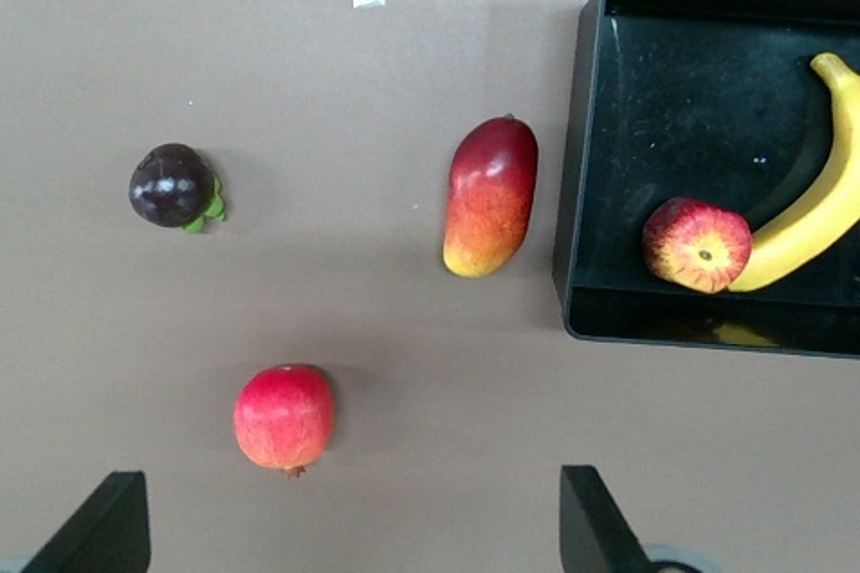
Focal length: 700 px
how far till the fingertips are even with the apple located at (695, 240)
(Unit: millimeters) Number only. 328
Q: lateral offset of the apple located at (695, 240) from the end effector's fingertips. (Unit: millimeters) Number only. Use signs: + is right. 215
